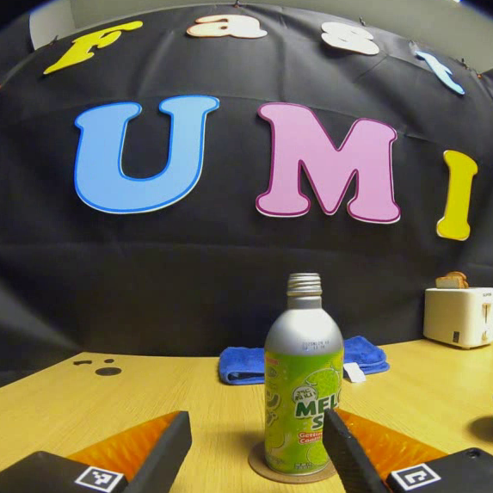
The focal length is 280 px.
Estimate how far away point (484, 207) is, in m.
0.572
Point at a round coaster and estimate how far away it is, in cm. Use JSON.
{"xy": [291, 472], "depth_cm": 16.5}
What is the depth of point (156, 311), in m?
0.502
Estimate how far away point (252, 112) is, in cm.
44.1
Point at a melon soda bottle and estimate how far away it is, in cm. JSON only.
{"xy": [303, 386], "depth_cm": 15.9}
